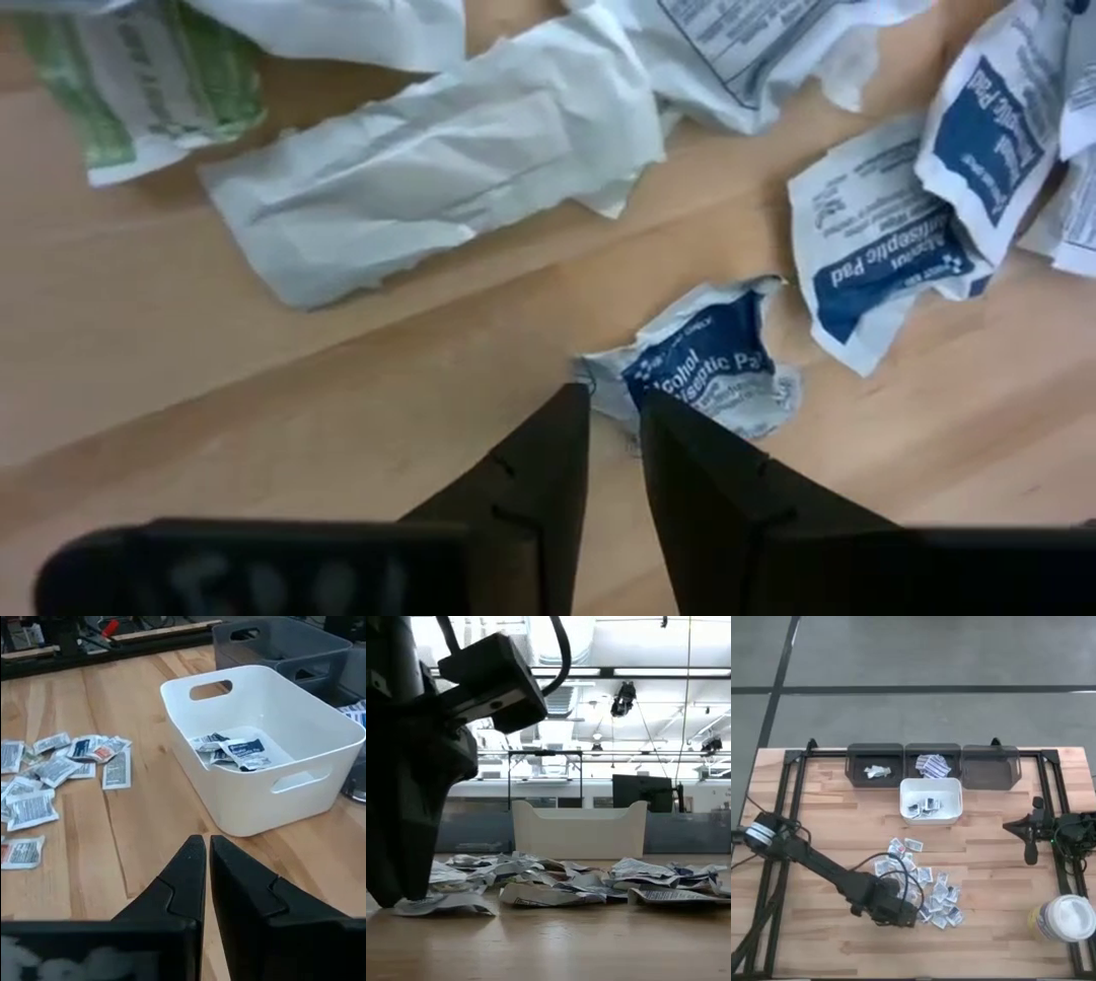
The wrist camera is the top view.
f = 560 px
- Is the crumpled dark-blue-printed sachet at pixel (701,356) rightward of where the gripper currently is?
- Yes.
- My camera shows the crumpled dark-blue-printed sachet at pixel (701,356); should I move up or down in this frame to point straight at it? Tell me briefly.
- Up in the wrist-cam view.
